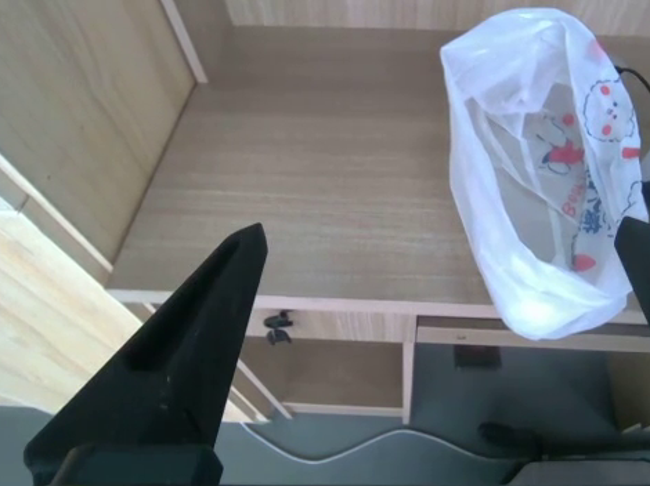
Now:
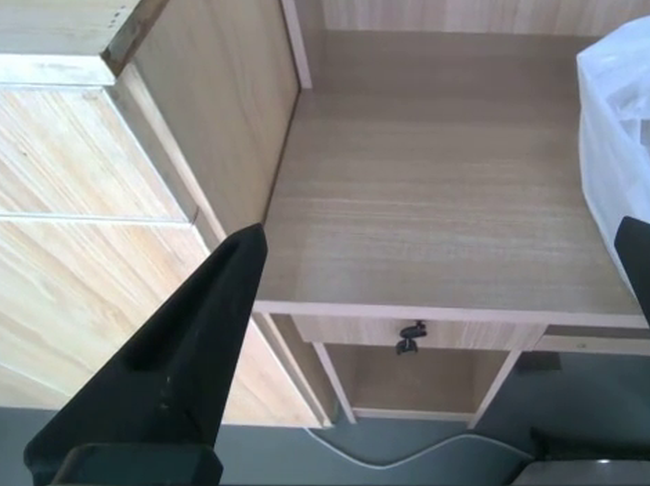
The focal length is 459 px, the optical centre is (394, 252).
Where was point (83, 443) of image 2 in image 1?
on the gripper
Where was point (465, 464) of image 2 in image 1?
[398, 459]
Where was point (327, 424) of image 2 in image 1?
[261, 419]
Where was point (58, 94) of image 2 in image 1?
out of view
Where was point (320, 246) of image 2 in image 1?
[186, 236]
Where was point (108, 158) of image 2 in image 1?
out of view
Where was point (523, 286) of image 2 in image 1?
[378, 276]
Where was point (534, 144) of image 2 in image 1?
[417, 137]
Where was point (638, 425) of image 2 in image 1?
[572, 421]
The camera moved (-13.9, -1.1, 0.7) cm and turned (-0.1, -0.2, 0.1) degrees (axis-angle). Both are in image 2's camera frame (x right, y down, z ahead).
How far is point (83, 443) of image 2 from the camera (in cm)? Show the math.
Same point in image 1: it moves with the camera, so can't triangulate
Estimated depth ≈ 7.0 cm
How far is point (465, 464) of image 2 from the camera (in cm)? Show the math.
Same point in image 1: (398, 459)
Lens distortion: small
Corrected for the turn = (398, 459) rotated by (0.1, 0.2, -0.1) degrees = (400, 458)
Parallax in x = 400 − 465 = -65 px
Pixels from centre = 400 − 394 = 6 px
Depth = (focal length × move right − pixels from centre × move ahead) / parallax = (459 × (-13.9) − 6 × 0.7) / (-65) = (-6380.1 − 4.2) / (-65) = -6384.3 / (-65) = 98.2 cm
